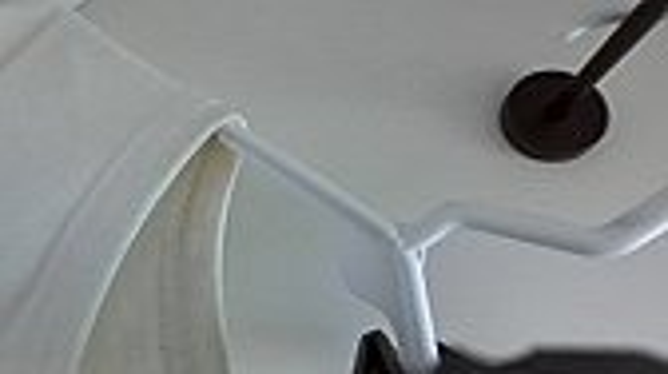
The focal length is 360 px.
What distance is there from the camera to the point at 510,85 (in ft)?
0.678

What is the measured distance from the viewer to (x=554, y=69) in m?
0.207

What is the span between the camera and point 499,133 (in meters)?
0.201
